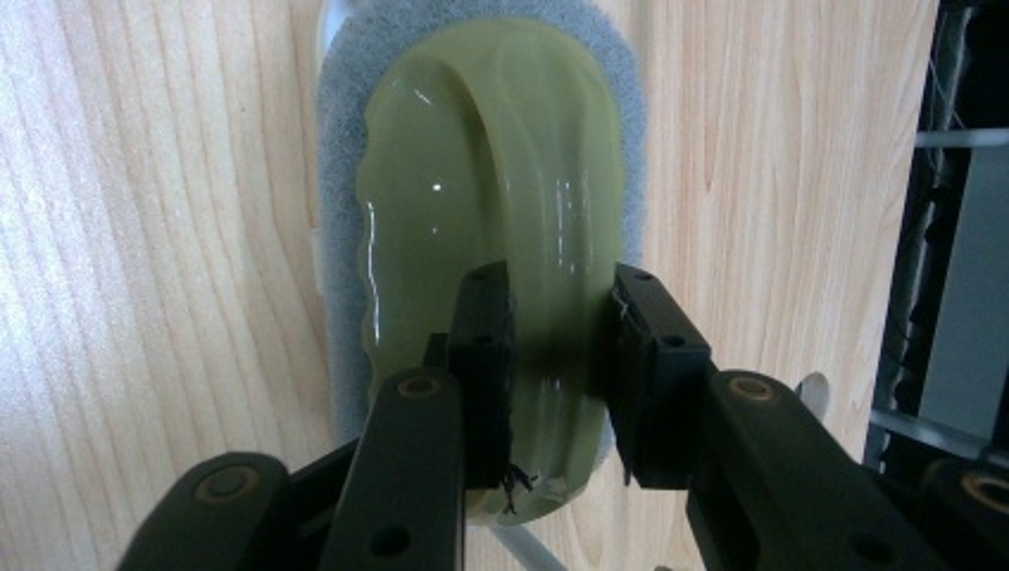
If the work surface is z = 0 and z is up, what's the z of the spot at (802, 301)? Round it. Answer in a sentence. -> It's 0.00m up.
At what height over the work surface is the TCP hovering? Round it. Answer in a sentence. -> I'd estimate 0.06m.
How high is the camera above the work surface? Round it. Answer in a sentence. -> It's 0.15m up.
